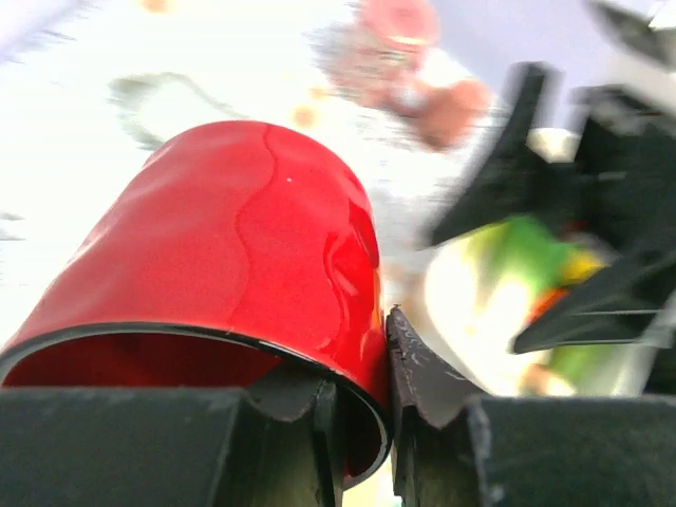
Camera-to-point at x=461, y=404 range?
Around 2.8 in.

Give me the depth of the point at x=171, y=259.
Around 3.7 in.

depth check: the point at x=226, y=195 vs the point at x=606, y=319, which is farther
The point at x=606, y=319.

